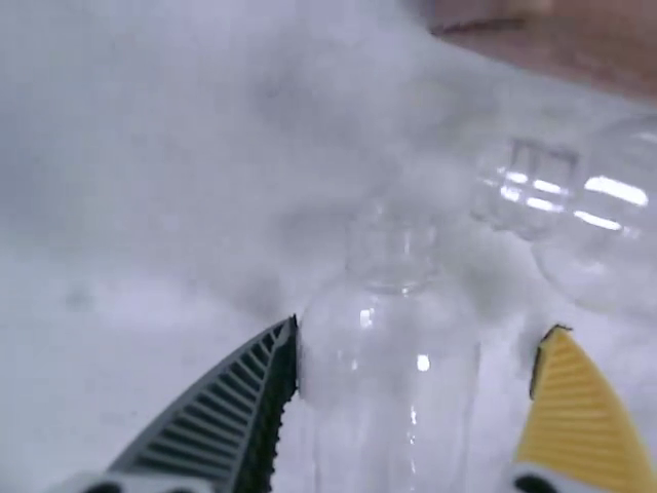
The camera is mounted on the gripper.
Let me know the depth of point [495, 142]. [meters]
0.113 m
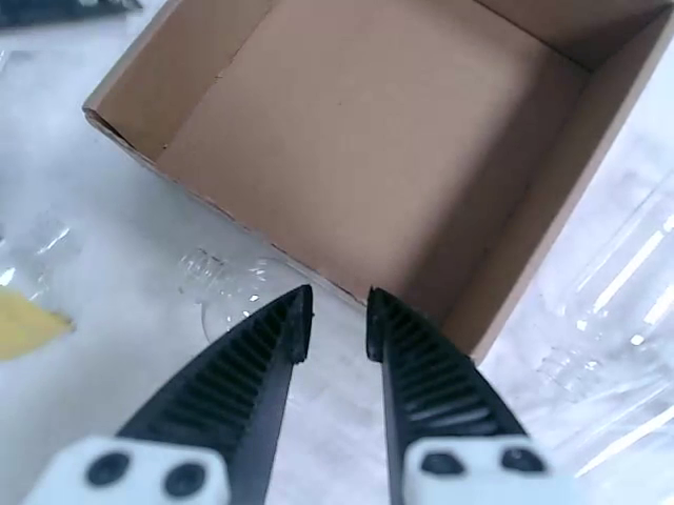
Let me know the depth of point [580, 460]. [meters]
0.195 m
